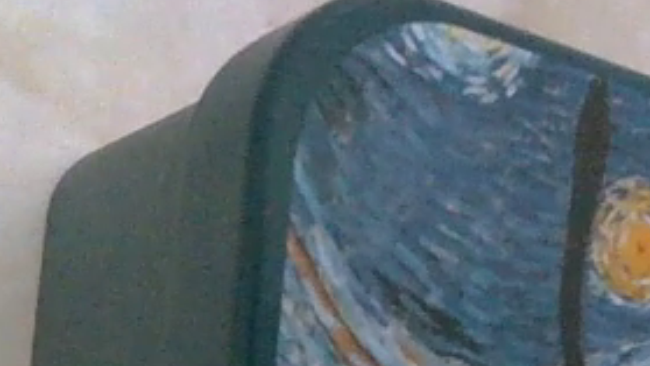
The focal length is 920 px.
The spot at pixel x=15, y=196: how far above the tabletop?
Approx. 0.0 in
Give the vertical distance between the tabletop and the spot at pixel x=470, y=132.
Approx. 3.0 in
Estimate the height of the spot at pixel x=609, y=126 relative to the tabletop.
Approx. 3.0 in
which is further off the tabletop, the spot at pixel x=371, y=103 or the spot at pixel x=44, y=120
The spot at pixel x=371, y=103
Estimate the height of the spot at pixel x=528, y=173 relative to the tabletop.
Approx. 3.0 in
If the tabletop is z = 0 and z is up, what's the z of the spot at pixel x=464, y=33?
Approx. 3.0 in
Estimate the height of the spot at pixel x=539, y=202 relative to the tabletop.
Approx. 3.0 in
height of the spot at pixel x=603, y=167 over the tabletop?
Approx. 3.0 in
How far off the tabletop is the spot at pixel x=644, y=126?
Approx. 3.0 in
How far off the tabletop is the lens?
Approx. 5.3 in
